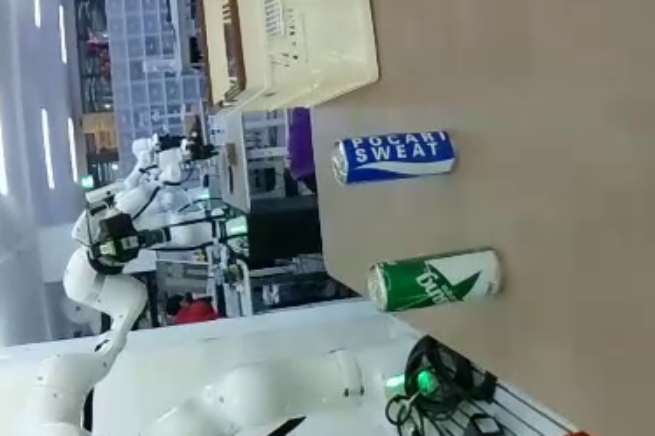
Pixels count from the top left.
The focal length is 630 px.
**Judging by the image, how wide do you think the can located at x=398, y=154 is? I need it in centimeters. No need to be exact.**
5

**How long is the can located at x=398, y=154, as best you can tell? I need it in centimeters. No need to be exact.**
14

